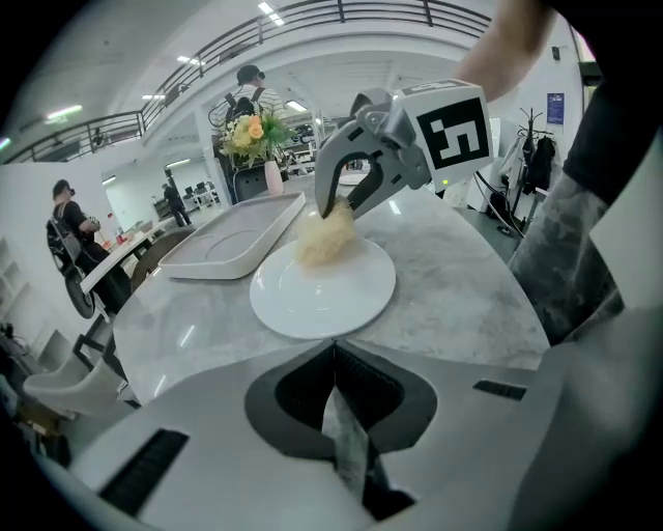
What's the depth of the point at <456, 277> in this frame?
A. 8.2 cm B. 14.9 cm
B. 14.9 cm
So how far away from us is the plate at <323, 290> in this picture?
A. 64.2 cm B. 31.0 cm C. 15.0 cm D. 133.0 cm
C. 15.0 cm
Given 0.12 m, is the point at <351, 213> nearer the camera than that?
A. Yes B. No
B. No
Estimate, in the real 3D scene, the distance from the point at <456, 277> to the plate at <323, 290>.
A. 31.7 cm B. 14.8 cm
B. 14.8 cm
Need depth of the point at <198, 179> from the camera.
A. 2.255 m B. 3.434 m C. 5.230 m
B. 3.434 m
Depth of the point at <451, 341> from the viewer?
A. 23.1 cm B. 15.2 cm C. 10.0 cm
C. 10.0 cm
